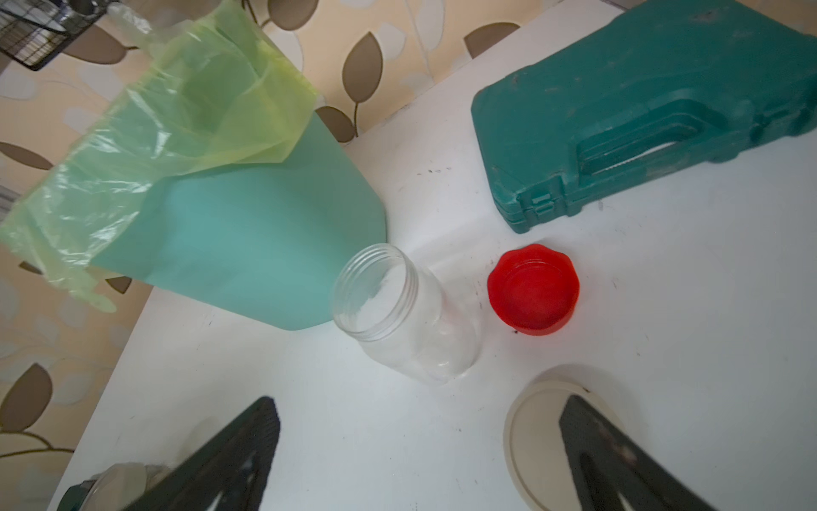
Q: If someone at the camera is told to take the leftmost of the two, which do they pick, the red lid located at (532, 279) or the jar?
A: the jar
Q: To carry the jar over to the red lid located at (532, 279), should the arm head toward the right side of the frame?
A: yes
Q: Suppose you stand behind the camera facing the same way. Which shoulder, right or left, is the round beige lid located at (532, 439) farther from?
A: left
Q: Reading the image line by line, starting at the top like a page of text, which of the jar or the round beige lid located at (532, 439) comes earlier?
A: the jar
